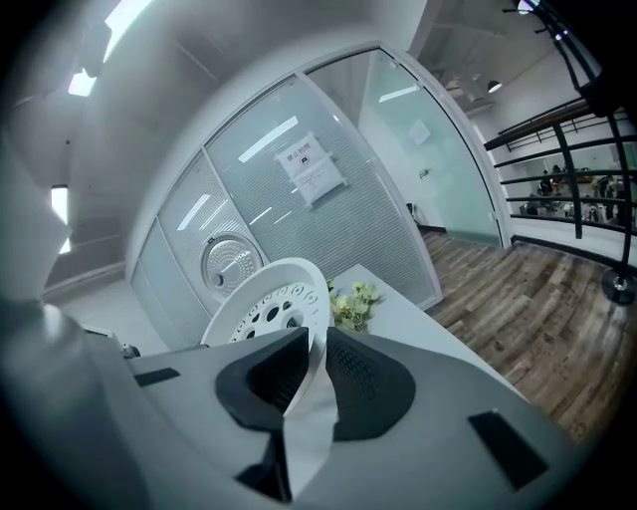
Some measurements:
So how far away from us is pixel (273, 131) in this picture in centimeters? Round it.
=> 99 cm.
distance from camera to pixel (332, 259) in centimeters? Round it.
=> 116 cm.
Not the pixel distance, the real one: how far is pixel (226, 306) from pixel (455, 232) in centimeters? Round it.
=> 257 cm.
